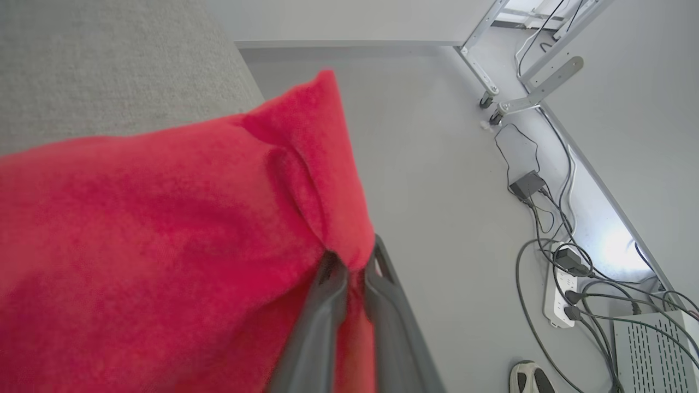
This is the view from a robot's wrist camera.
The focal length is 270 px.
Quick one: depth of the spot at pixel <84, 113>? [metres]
about 0.165 metres
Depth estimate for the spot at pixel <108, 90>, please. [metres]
about 0.176 metres
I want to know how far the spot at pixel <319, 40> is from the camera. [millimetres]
about 535 millimetres
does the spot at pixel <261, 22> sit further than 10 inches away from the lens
yes
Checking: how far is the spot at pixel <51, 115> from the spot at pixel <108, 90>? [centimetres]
about 3.6 centimetres
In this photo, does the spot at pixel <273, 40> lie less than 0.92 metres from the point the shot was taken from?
yes
